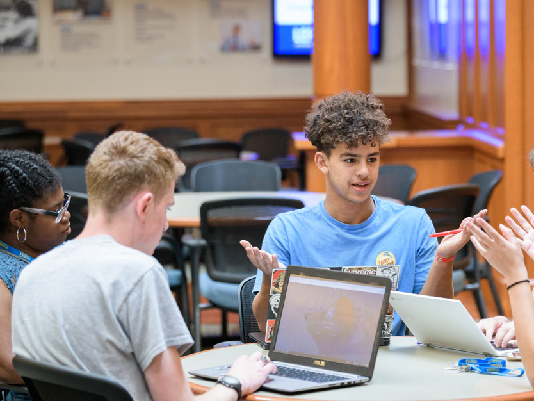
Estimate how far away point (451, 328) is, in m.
3.965
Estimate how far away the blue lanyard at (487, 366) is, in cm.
376.2
